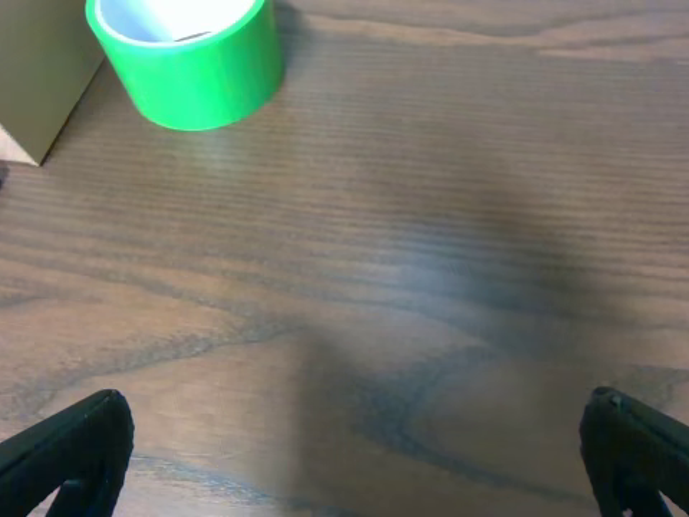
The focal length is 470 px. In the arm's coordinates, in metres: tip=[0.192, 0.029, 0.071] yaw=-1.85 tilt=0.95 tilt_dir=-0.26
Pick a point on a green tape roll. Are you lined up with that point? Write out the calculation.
Green tape roll: pixel (194, 56)
Spot straight below the gripper: (357, 469)
Error right in the picture ≈ -0.072 m
Error up in the picture ≈ 0.164 m
Picture right, in the arm's axes = (cos(yaw), sin(yaw)) = (cos(-1.85), sin(-1.85)) = (-0.276, -0.961)
Picture up, in the arm's axes = (-sin(yaw), cos(yaw)) = (0.961, -0.276)
Move = error right × picture right + error up × picture up = -0.072 × (-0.276, -0.961) + 0.164 × (0.961, -0.276) = (0.177, 0.024) m
New position = tip + move = (0.192, 0.029) + (0.177, 0.024) = (0.369, 0.053) m
Distance to move = √(0.177² + 0.024²) = 0.179 m
Lined up (within 0.02 m)? 0.179 ≥ 0.02, so no
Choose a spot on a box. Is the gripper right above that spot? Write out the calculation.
Box: pixel (0, 58)
Spot straight below the gripper: (357, 469)
Error right in the picture ≈ -0.157 m
Error up in the picture ≈ 0.159 m
Picture right, in the arm's axes = (cos(yaw), sin(yaw)) = (cos(-1.85), sin(-1.85)) = (-0.276, -0.961)
Picture up, in the arm's axes = (-sin(yaw), cos(yaw)) = (0.961, -0.276)
Move = error right × picture right + error up × picture up = -0.157 × (-0.276, -0.961) + 0.159 × (0.961, -0.276) = (0.196, 0.107) m
New position = tip + move = (0.192, 0.029) + (0.196, 0.107) = (0.388, 0.136) m
Distance to move = √(0.196² + 0.107²) = 0.223 m
Lined up (within 0.02 m)? 0.223 ≥ 0.02, so no
